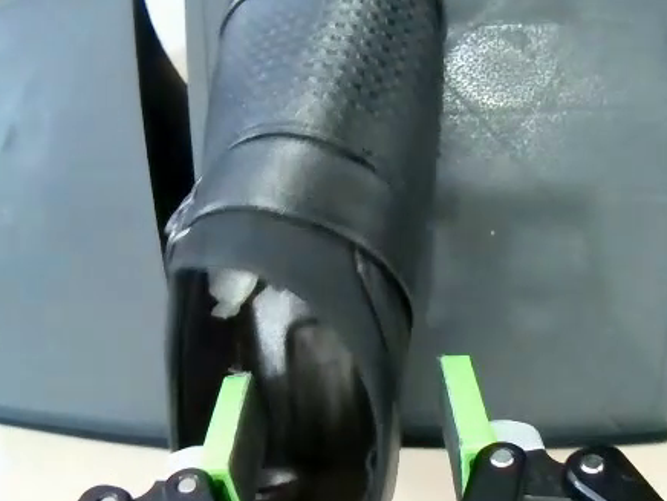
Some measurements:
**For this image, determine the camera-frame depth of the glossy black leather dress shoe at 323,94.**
Depth: 150 mm.

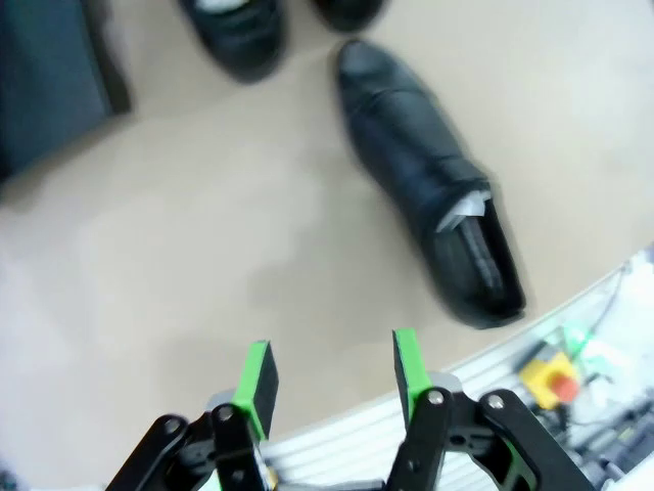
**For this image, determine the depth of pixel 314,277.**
Depth: 338 mm.

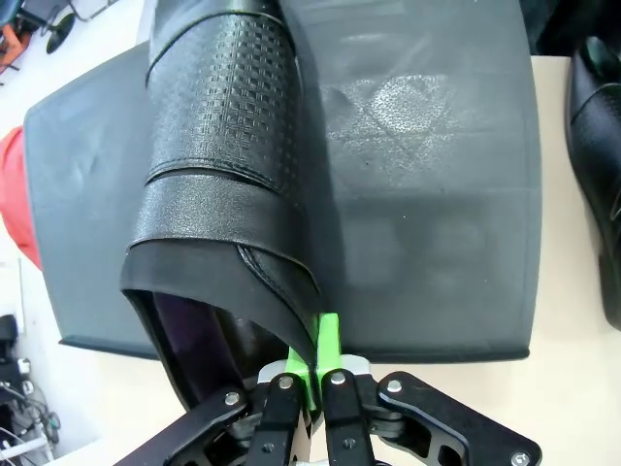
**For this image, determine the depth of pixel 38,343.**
Depth: 1694 mm.

